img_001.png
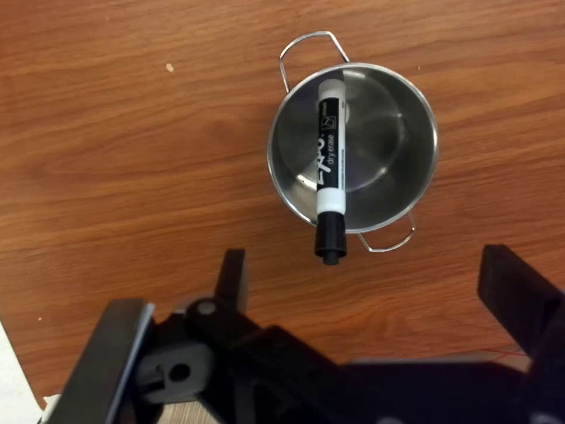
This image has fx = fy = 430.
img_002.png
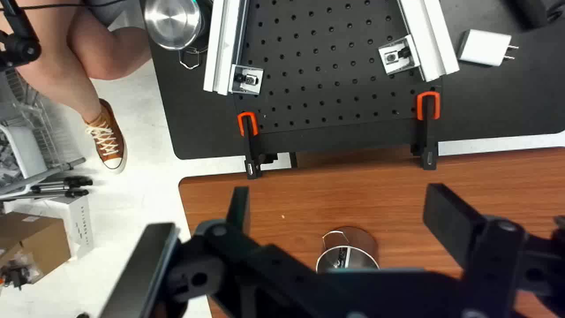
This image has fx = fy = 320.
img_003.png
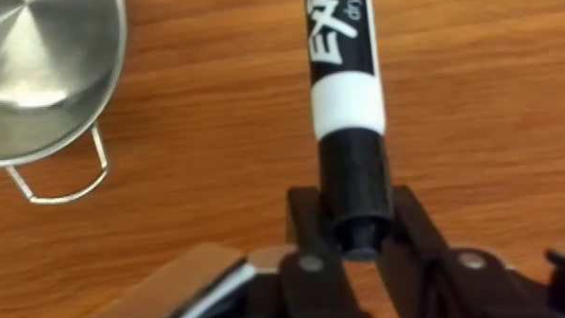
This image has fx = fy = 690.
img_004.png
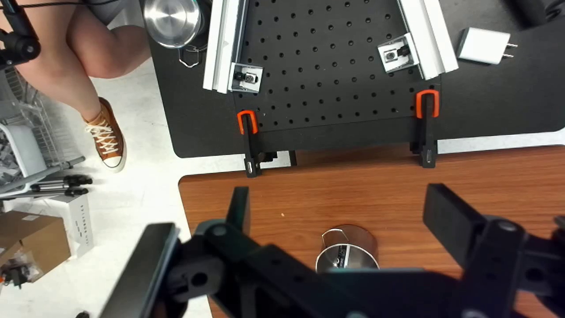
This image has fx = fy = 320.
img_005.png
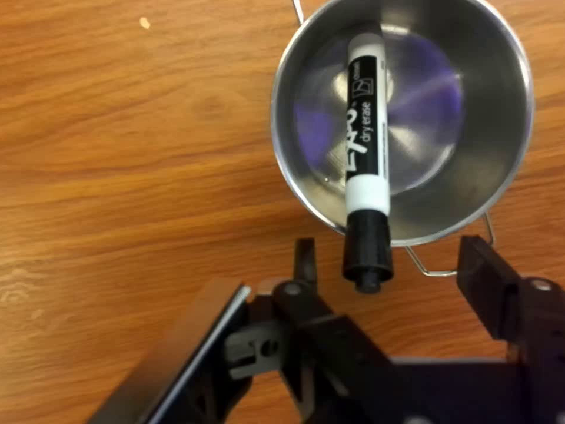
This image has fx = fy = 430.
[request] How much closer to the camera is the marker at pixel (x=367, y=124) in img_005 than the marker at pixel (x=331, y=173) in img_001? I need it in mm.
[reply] 82 millimetres
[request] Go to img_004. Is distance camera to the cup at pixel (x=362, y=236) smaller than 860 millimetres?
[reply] yes
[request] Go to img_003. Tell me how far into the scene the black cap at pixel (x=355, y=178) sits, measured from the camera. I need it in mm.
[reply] 153 millimetres
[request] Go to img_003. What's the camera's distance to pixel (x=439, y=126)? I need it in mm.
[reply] 325 millimetres
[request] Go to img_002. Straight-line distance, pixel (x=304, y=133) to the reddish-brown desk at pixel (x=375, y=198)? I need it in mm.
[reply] 153 millimetres
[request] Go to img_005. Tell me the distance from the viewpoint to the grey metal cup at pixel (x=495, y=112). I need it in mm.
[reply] 169 millimetres
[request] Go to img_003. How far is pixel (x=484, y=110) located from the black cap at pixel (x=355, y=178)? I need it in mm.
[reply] 191 millimetres
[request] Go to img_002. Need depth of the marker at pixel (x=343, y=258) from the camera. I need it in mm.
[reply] 471 millimetres
